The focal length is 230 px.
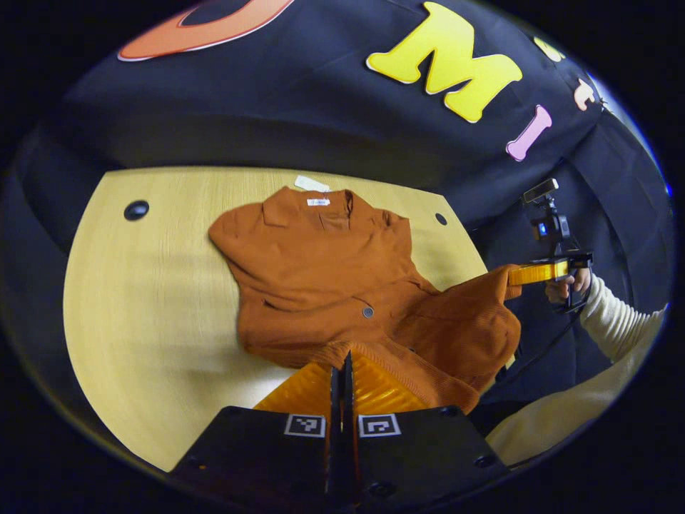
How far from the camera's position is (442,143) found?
47.1 cm

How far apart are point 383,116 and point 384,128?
0.035 m

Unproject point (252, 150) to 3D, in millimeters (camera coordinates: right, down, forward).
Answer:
(-174, -235, 375)

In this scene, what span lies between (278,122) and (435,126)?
0.341m

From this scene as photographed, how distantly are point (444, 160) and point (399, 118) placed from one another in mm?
247

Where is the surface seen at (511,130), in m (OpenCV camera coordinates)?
(0.503, -0.437, 0.438)

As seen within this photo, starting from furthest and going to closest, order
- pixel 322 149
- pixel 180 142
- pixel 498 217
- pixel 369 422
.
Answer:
pixel 498 217
pixel 322 149
pixel 180 142
pixel 369 422

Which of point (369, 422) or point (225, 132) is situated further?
point (225, 132)

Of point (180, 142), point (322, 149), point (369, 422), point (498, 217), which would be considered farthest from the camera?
point (498, 217)

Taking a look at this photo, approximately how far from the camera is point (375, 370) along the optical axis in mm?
109

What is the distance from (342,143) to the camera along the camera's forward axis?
419mm

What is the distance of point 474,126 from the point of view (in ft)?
1.375

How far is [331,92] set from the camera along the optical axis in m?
0.285

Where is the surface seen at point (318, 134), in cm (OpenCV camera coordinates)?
(-4.6, -26.7, 37.8)

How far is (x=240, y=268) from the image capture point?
0.318m

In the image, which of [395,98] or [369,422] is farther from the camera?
[395,98]

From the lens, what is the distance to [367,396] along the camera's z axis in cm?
8.5

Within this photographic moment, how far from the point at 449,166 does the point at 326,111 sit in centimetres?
43.2

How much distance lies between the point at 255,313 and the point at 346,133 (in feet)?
1.321

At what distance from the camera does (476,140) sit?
0.473m

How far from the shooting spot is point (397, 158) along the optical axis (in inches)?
20.04

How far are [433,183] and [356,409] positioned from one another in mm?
739
